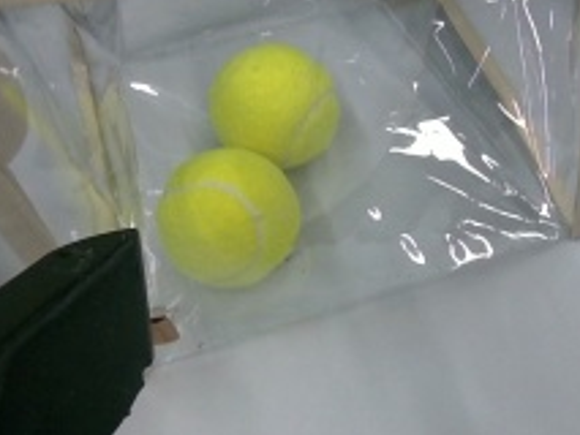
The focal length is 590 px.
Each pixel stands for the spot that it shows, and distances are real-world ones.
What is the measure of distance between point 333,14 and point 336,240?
0.549 ft

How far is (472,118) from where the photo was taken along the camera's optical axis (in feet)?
1.16

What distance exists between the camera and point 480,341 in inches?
11.36

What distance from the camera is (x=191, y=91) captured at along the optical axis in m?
0.38

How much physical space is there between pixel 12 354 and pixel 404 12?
379 millimetres

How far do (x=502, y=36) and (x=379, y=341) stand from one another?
22.2 centimetres

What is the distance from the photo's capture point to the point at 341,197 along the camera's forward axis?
0.34 m

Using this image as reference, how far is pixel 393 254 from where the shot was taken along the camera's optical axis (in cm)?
31.5

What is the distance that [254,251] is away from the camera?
0.28 meters

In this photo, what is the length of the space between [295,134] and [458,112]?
10.7cm

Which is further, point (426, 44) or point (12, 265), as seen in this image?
point (426, 44)

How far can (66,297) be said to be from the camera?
0.07 m

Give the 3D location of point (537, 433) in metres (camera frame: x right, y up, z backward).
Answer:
(0.117, -0.103, -0.266)

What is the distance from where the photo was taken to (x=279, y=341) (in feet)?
0.98

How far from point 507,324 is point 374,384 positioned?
0.07 meters

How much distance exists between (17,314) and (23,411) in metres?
0.01

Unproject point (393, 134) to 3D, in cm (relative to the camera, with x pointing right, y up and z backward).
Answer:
(6.3, 5.0, -35.1)

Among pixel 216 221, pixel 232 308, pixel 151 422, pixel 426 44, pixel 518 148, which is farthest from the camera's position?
pixel 426 44

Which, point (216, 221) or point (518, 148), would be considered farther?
point (518, 148)

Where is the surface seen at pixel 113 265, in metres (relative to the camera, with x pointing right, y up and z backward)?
(-0.023, -0.006, -0.082)

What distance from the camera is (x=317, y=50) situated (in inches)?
15.22

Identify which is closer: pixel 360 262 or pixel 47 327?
pixel 47 327

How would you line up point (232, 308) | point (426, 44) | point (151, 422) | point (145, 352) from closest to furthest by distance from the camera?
point (145, 352) < point (151, 422) < point (232, 308) < point (426, 44)
